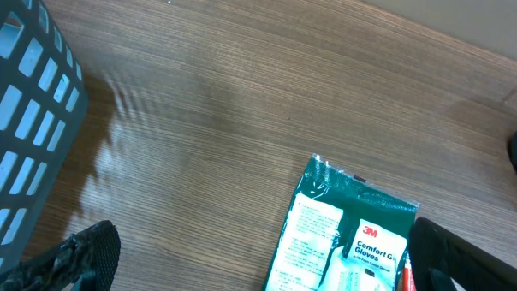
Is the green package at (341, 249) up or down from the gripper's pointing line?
Down.
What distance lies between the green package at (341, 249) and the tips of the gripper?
0.217 meters.
